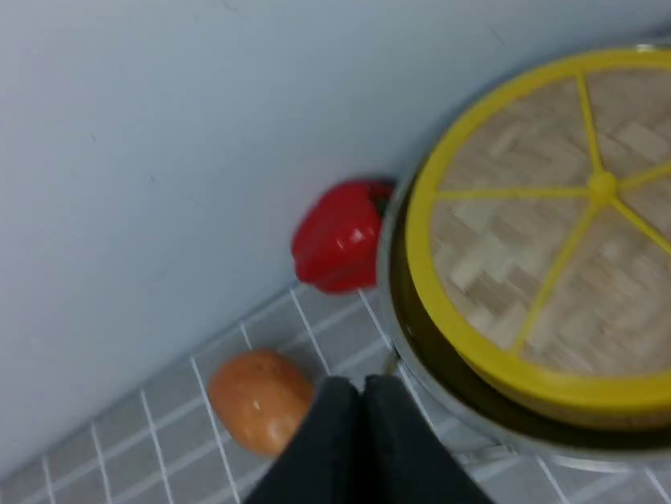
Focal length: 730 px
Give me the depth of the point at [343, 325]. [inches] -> About 21.2 inches from the camera.
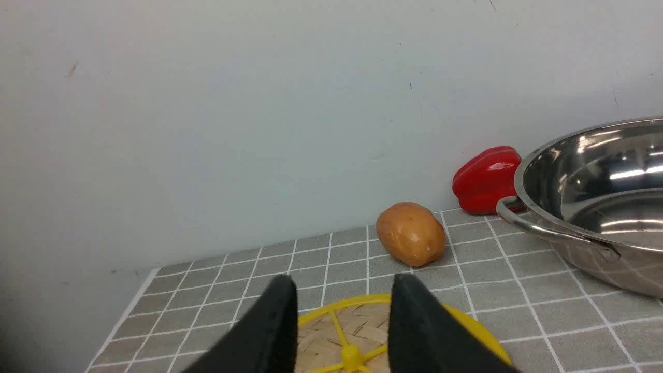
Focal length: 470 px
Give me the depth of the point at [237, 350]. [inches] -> About 3.2 inches from the camera.
